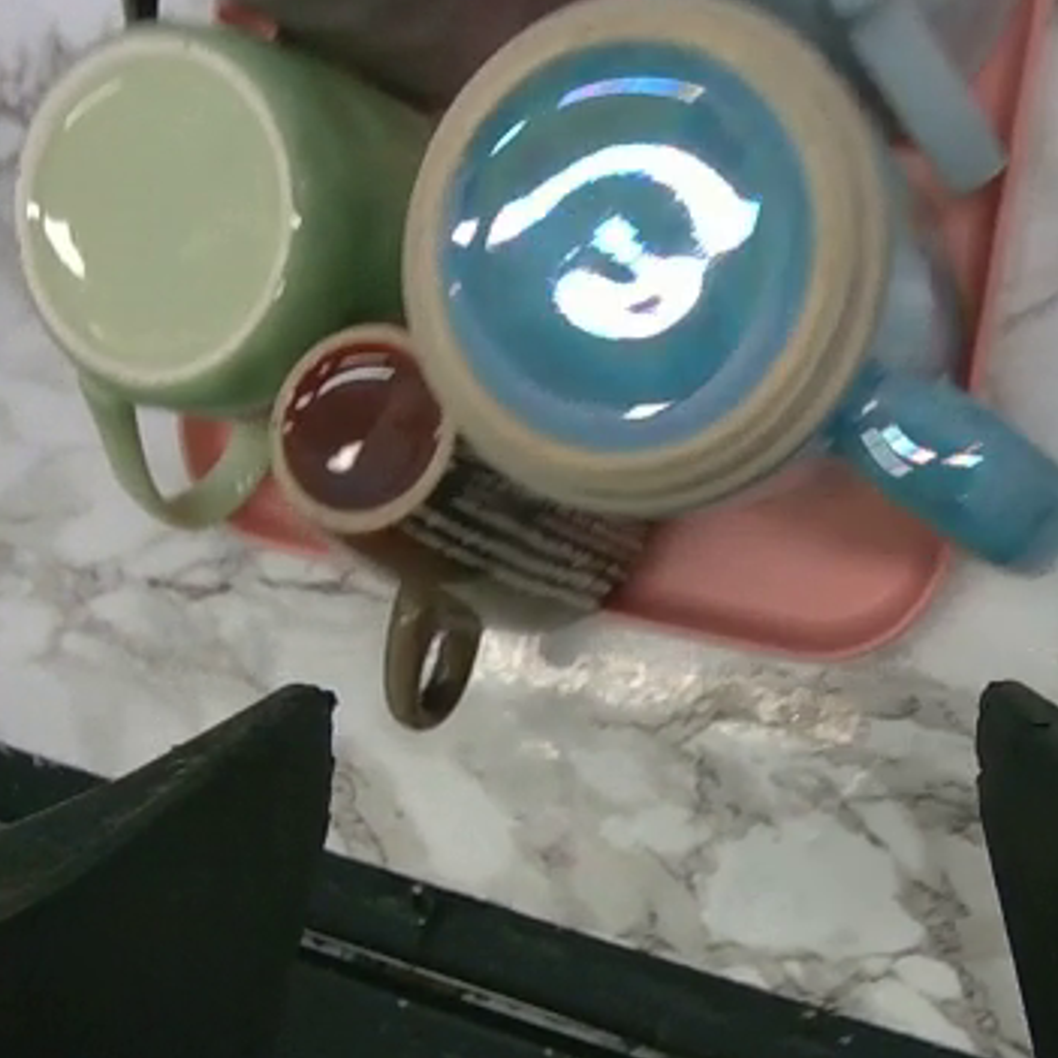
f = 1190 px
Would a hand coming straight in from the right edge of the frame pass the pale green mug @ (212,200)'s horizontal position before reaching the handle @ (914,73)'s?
no

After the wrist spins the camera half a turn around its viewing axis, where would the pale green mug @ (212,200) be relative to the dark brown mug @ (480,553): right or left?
right

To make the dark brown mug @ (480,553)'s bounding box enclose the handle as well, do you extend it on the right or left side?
right

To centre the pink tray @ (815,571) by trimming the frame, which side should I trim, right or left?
left

